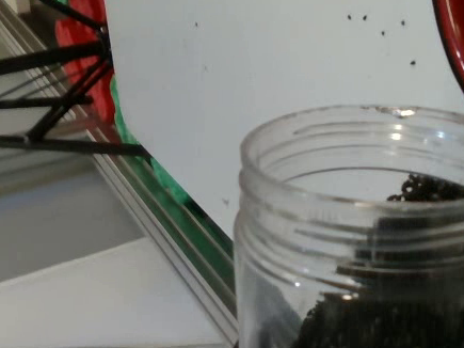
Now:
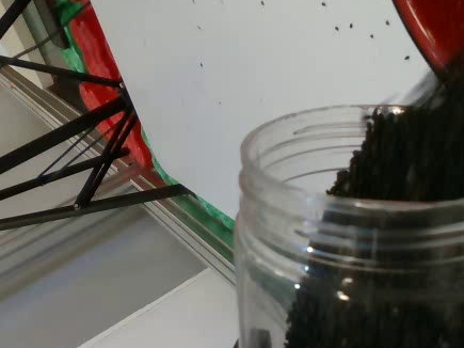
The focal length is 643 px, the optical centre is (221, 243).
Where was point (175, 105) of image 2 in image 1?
[156, 60]
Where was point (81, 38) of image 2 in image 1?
out of view
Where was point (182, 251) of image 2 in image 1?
[124, 214]
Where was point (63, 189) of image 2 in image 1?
[13, 121]
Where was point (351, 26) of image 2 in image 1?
[365, 18]
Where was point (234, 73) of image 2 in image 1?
[228, 40]
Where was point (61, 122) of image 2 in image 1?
[25, 51]
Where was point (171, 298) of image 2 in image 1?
[101, 257]
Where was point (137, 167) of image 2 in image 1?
[96, 118]
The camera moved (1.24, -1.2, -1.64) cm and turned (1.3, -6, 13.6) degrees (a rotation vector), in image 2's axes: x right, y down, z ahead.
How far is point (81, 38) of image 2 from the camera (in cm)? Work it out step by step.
In image 1: out of view, so can't triangulate
Depth ≈ 106.9 cm
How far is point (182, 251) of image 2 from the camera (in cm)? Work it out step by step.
In image 1: (124, 214)
Lens distortion: small
Corrected for the turn = (124, 214) rotated by (-1.3, 6, -13.6) degrees = (189, 244)
Parallax in x = 189 − 182 = 7 px, too small to triangulate
Depth ≈ 107.1 cm
